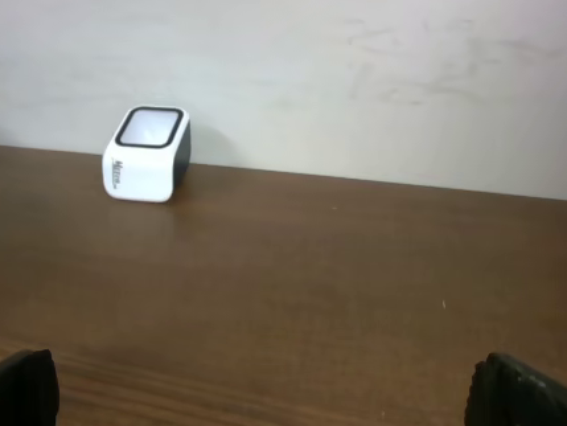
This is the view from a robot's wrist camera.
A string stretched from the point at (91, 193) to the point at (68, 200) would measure 3.2 cm.
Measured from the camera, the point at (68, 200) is 52.5 cm away.
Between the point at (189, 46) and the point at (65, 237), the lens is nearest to the point at (65, 237).
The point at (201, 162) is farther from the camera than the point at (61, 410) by 38.1 cm.
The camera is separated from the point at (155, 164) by 50.9 cm.
